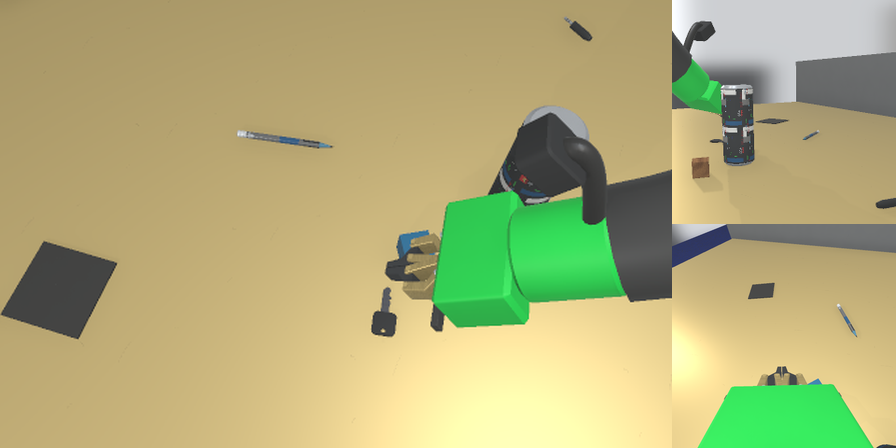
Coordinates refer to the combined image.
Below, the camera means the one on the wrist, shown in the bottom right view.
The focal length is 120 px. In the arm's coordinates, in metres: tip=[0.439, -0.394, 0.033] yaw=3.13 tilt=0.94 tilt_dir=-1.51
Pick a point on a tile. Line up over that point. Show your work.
Tile: at (761, 290)
Where the gripper would land, going straight down: (785, 383)
Gap right in the picture ≈ -0.063 m
Gap up in the picture ≈ 0.291 m
Picture right, in the arm's axes = (cos(yaw), sin(yaw)) = (cos(3.13), sin(3.13)) = (-1.000, 0.012)
Picture up, in the arm's axes = (-sin(yaw), cos(yaw)) = (-0.012, -1.000)
Move = gap right × picture right + gap up × picture up = -0.063 × (-1.000, 0.012) + 0.291 × (-0.012, -1.000) = (0.060, -0.292) m
New position = tip + move = (0.439, -0.394) + (0.060, -0.292) = (0.499, -0.686) m
Length of the move = √(0.060² + (-0.292)²) = 0.298 m
Already lined up (within 0.02 m)? 0.298 ≥ 0.02, so no
